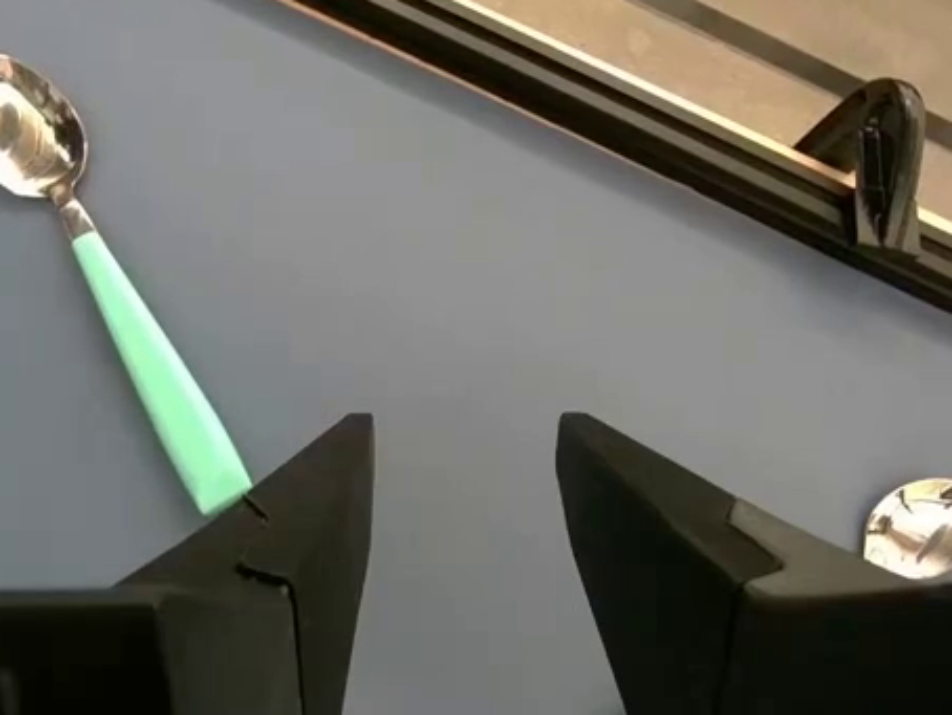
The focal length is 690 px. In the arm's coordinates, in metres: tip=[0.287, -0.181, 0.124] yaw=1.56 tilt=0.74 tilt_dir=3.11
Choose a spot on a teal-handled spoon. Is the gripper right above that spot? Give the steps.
Teal-handled spoon: at (120, 305)
Going straight down, the gripper lands at: (446, 534)
Error right in the picture ≈ -0.113 m
Error up in the picture ≈ 0.075 m
Picture right, in the arm's axes = (cos(yaw), sin(yaw)) = (cos(1.56), sin(1.56)) = (0.011, 1.000)
Picture up, in the arm's axes = (-sin(yaw), cos(yaw)) = (-1.000, 0.011)
Move = error right × picture right + error up × picture up = -0.113 × (0.011, 1.000) + 0.075 × (-1.000, 0.011) = (-0.076, -0.112) m
New position = tip + move = (0.287, -0.181) + (-0.076, -0.112) = (0.211, -0.293) m
Length of the move = √((-0.076)² + (-0.112)²) = 0.135 m
Lined up (within 0.02 m)? 0.135 ≥ 0.02, so no
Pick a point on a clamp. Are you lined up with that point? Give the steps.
Clamp: at (879, 154)
Going straight down, the gripper lands at: (446, 534)
Error right in the picture ≈ 0.167 m
Error up in the picture ≈ 0.138 m
Picture right, in the arm's axes = (cos(yaw), sin(yaw)) = (cos(1.56), sin(1.56)) = (0.011, 1.000)
Picture up, in the arm's axes = (-sin(yaw), cos(yaw)) = (-1.000, 0.011)
Move = error right × picture right + error up × picture up = 0.167 × (0.011, 1.000) + 0.138 × (-1.000, 0.011) = (-0.136, 0.169) m
New position = tip + move = (0.287, -0.181) + (-0.136, 0.169) = (0.151, -0.012) m
Length of the move = √((-0.136)² + 0.169²) = 0.217 m
Lined up (within 0.02 m)? 0.217 ≥ 0.02, so no
